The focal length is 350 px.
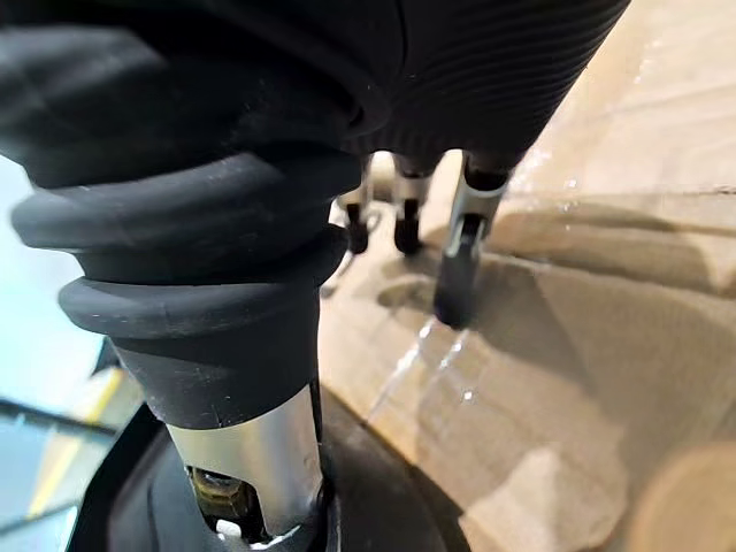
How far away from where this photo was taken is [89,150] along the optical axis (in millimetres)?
44

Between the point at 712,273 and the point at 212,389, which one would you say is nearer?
the point at 212,389

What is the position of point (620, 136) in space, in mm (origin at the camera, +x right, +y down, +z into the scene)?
(106, -63, 141)

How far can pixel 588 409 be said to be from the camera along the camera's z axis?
10.5cm

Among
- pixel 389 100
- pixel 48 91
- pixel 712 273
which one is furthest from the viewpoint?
pixel 712 273

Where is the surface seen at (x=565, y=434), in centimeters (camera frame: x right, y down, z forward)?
(6.3, 4.4, 10.7)

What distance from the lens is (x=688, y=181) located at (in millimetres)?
116

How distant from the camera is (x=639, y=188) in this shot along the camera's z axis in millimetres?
126

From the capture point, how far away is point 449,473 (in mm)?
125

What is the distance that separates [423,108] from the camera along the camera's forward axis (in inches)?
2.83

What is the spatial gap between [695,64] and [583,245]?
8.3 cm

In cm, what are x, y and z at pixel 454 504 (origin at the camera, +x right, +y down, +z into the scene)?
(3.3, 7.4, 12.0)

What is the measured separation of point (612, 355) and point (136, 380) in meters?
0.129

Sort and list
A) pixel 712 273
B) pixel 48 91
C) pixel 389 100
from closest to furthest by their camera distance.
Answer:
pixel 48 91, pixel 389 100, pixel 712 273

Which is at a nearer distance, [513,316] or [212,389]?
[212,389]

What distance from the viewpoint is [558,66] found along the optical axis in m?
0.061

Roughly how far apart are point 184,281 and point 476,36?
0.059 metres

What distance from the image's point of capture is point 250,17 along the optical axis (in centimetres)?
4.0

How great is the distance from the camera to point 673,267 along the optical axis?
10.7 centimetres

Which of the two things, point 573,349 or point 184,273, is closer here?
point 184,273

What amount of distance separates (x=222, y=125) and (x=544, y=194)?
14.7cm

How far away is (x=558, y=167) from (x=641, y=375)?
97 mm

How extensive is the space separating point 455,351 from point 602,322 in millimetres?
53
